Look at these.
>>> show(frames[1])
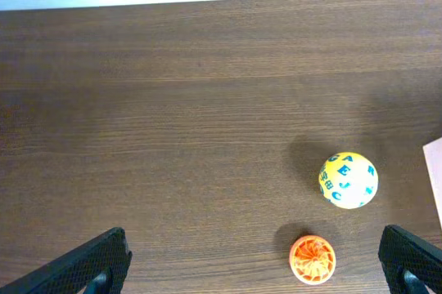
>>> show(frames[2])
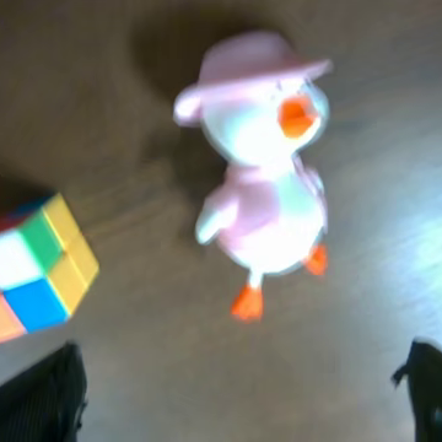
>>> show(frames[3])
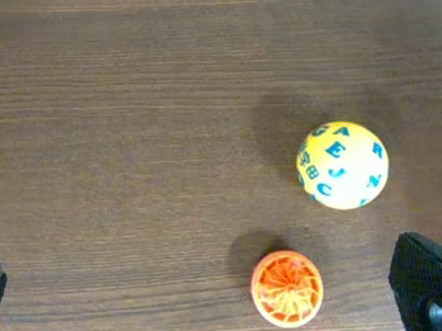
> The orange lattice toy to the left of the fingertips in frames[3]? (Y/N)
N
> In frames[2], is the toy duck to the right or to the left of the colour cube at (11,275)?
Right
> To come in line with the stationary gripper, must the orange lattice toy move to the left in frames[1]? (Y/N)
Y
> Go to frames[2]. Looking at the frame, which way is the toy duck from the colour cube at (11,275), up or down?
Up
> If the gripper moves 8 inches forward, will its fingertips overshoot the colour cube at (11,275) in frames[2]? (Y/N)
Y
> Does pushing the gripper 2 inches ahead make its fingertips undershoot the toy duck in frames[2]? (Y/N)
Y
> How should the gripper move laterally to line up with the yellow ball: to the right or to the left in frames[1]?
Right
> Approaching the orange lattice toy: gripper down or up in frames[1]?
Down
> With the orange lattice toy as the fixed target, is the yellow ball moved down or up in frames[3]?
Down
